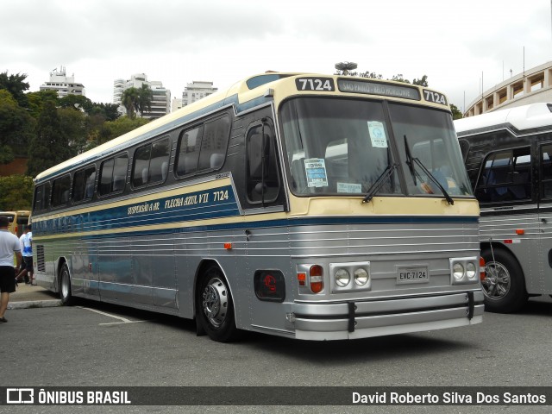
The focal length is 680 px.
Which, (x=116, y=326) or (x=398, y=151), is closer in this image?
(x=398, y=151)

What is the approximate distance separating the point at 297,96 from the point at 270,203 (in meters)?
1.22

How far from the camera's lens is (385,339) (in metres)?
8.88

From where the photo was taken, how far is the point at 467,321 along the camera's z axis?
307 inches

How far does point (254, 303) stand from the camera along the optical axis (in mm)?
7805

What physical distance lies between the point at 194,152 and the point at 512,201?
5.25 metres

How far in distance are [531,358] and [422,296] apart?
131 centimetres

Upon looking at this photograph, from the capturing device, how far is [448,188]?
801 centimetres

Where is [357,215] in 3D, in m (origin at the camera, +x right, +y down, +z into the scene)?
(0.86, 0.09, 7.10)

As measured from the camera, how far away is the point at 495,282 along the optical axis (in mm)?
11211

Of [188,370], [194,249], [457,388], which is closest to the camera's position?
[457,388]

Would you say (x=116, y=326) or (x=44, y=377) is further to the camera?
(x=116, y=326)

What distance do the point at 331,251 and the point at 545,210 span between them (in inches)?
198

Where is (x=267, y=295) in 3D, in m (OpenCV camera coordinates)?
(-0.09, 0.99, 7.57)

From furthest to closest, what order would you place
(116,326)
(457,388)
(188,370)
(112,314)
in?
(112,314) > (116,326) > (188,370) > (457,388)

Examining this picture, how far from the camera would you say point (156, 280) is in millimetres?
10633

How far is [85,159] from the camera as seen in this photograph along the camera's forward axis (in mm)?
14359

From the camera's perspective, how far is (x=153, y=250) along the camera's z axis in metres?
10.7

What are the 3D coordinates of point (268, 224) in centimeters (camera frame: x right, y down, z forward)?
(-8, 20, 752)

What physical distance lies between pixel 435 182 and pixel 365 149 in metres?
1.05

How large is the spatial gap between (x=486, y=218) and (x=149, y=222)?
556 cm

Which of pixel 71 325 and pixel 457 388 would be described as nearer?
pixel 457 388

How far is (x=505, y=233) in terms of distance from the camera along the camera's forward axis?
36.0ft
